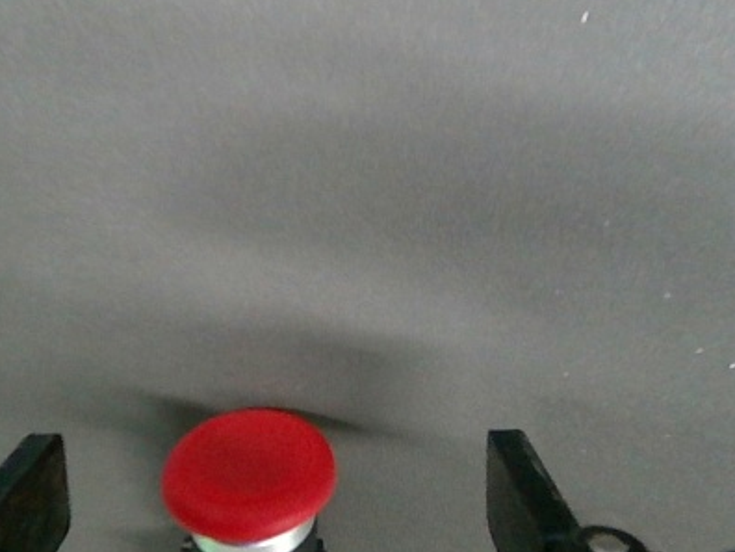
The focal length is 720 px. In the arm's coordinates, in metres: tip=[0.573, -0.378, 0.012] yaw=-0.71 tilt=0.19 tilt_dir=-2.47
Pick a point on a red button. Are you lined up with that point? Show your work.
Red button: pixel (251, 473)
Going straight down, the gripper lands at: (279, 479)
Error right in the image ≈ -0.006 m
Error up in the image ≈ 0.004 m
Image right, in the arm's axes = (cos(yaw), sin(yaw)) = (cos(-0.71), sin(-0.71)) = (0.758, -0.652)
Image up, in the arm's axes = (-sin(yaw), cos(yaw)) = (0.652, 0.758)
Move = error right * image right + error up * image up = -0.006 * (0.758, -0.652) + 0.004 * (0.652, 0.758) = (-0.002, 0.007) m
New position = tip + move = (0.573, -0.378) + (-0.002, 0.007) = (0.571, -0.371) m
Length of the move = sqrt((-0.002)^2 + 0.007^2) = 0.007 m
Lined up (within 0.02 m)? 0.007 < 0.02, so yes
